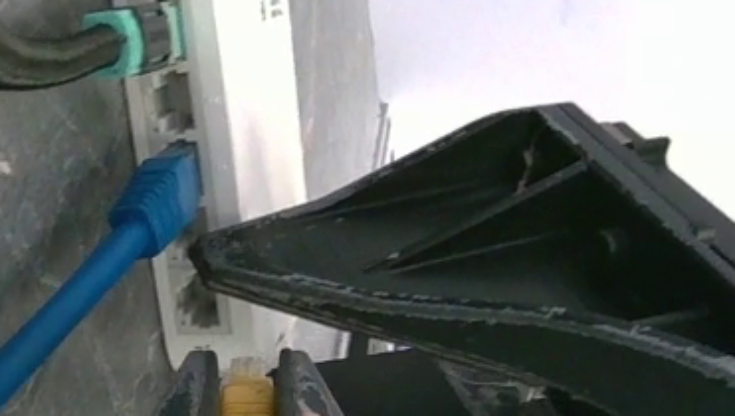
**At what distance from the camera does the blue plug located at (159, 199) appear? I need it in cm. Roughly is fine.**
15

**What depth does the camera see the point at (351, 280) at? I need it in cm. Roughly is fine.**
17

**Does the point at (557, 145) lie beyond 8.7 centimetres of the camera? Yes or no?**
Yes

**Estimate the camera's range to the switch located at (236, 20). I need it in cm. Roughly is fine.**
18

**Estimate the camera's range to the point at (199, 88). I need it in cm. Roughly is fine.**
17

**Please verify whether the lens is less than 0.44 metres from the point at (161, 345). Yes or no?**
Yes

